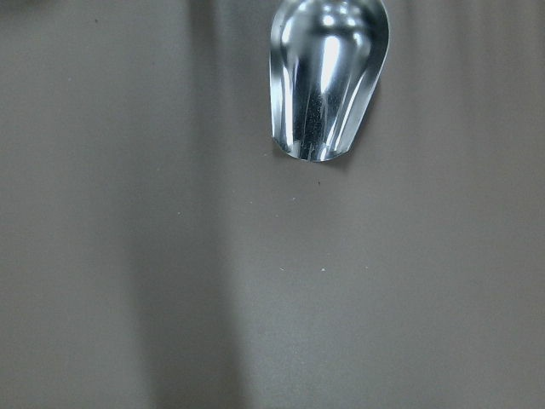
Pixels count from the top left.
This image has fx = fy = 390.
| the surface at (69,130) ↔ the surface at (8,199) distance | 8.5 centimeters |
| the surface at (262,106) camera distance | 36.1 centimeters |
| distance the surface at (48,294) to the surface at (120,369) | 9.6 centimeters |
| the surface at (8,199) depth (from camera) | 36.3 centimeters |
